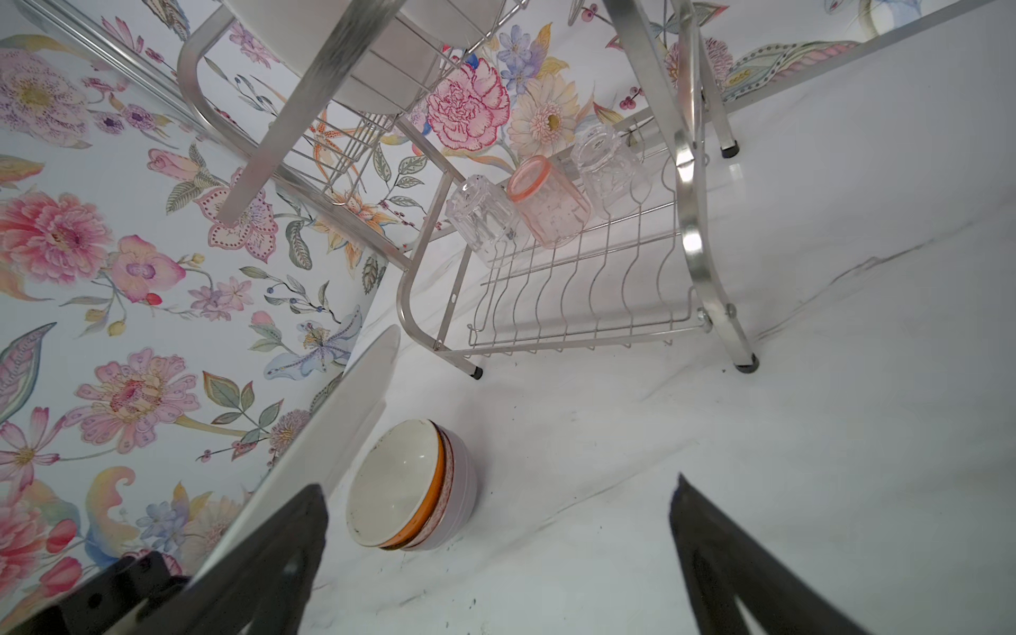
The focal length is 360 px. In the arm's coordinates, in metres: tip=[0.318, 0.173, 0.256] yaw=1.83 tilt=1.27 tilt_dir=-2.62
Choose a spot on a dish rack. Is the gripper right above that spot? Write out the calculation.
Dish rack: pixel (541, 281)
Spot straight below the gripper: (725, 572)
Offset right in the picture ≈ -0.110 m
Offset up in the picture ≈ 0.315 m
Picture right, in the arm's axes = (cos(yaw), sin(yaw)) = (cos(1.83), sin(1.83)) = (-0.256, 0.967)
Picture up, in the arm's axes = (-sin(yaw), cos(yaw)) = (-0.967, -0.256)
Move = offset right × picture right + offset up × picture up = -0.110 × (-0.256, 0.967) + 0.315 × (-0.967, -0.256) = (-0.276, -0.187) m
Goal = tip + move = (0.318, 0.173) + (-0.276, -0.187) = (0.042, -0.014) m
Distance to move = √((-0.276)² + (-0.187)²) = 0.333 m
Lined up (within 0.02 m)? 0.333 ≥ 0.02, so no
